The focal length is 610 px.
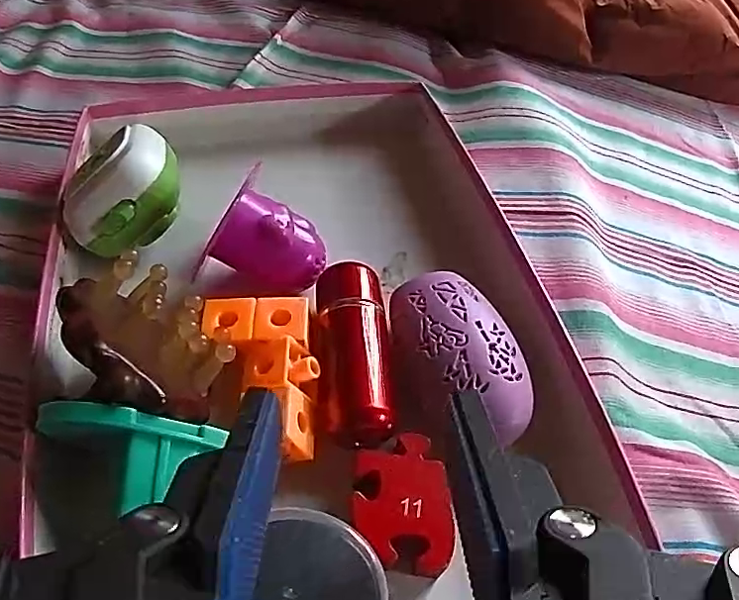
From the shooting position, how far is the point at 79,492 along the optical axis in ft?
0.595

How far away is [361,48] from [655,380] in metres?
0.294

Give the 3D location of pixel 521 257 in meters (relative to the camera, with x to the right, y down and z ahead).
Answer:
(0.062, -0.016, 0.241)

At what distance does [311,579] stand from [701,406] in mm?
201

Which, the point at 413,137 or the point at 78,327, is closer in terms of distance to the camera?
the point at 78,327

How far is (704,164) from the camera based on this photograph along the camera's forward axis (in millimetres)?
371

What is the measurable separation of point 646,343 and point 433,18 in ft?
0.932

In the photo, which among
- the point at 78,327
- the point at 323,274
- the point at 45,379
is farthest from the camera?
the point at 323,274

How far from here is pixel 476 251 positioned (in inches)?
10.61

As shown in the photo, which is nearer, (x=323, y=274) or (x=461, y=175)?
(x=323, y=274)

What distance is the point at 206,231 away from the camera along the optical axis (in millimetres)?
270

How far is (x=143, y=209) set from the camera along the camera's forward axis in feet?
0.733

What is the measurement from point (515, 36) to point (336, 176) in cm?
20.3

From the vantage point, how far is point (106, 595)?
6.4 centimetres

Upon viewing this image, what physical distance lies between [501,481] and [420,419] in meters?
0.120

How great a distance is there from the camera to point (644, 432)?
8.58 inches

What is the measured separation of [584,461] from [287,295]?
13.1 cm

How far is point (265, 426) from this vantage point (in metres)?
0.106

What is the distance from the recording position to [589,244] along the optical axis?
11.07 inches

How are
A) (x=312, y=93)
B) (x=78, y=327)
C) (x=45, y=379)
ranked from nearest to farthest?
1. (x=78, y=327)
2. (x=45, y=379)
3. (x=312, y=93)

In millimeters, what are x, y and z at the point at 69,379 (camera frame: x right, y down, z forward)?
(-114, 32, 212)

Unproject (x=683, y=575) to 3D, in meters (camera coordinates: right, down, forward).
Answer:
(0.045, 0.040, 0.073)

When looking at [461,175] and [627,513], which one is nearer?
[627,513]
